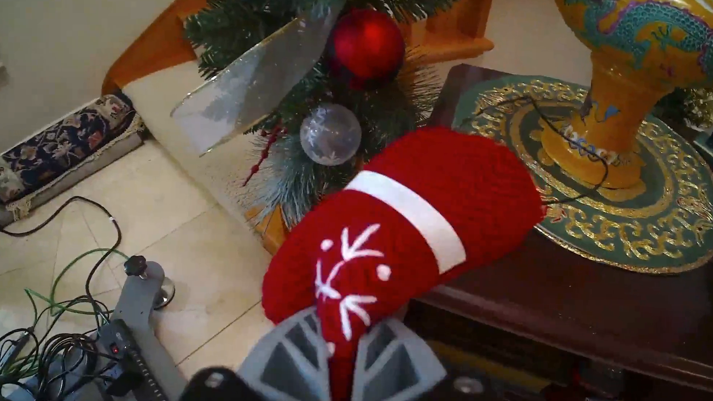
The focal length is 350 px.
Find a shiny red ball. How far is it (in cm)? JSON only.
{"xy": [367, 44], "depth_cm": 32.4}
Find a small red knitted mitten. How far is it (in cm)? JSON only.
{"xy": [390, 238], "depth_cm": 9.3}
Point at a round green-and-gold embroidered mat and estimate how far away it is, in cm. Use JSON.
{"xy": [636, 228], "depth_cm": 23.2}
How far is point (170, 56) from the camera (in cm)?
155.0
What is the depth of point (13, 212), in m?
1.12
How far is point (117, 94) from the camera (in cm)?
143.5
